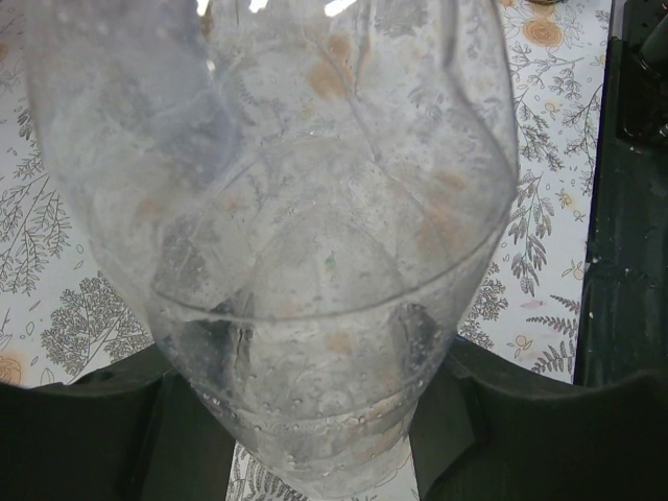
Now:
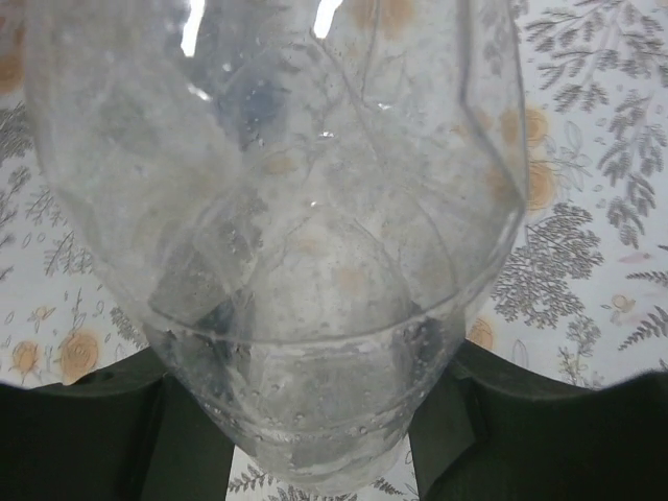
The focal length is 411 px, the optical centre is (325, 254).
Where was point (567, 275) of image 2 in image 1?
[479, 316]
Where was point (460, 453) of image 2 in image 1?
on the gripper
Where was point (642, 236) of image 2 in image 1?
[537, 286]
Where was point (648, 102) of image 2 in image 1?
[539, 180]
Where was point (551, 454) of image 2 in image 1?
on the gripper
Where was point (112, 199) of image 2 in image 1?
[56, 222]
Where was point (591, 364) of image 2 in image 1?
hidden
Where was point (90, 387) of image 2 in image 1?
on the gripper
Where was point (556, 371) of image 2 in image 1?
hidden
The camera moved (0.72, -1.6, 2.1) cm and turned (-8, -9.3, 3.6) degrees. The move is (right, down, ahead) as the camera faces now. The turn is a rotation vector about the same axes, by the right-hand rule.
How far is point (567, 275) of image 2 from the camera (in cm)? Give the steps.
Match in image 1: (479, 316)
Lens distortion: small
With the camera's turn undone = (479, 316) rotated by (8, 9.3, -3.6) degrees = (561, 248)
Shift in y = 248 - 275 = -27 px
Pixels from centre = 248 - 254 = -6 px
Depth = (focal length × move down - pixels from centre × move ahead) / shift = (411 × (-1.6) - (-6) × 2.1) / (-27) = (-657.6 - (-12.6)) / (-27) = -645 / (-27) = 23.9 cm
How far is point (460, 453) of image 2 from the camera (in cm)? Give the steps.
Match in image 1: it moves with the camera, so can't triangulate
Depth ≈ 7.1 cm
